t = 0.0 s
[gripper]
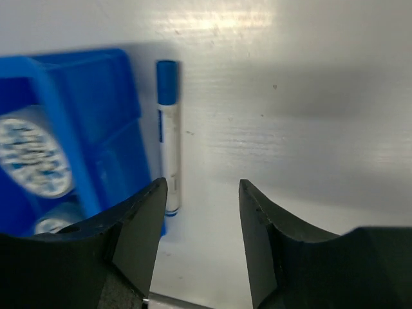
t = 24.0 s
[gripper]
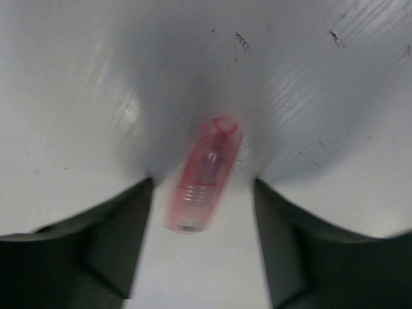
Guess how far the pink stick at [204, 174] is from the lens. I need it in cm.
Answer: 13.4
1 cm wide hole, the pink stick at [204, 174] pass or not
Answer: No.
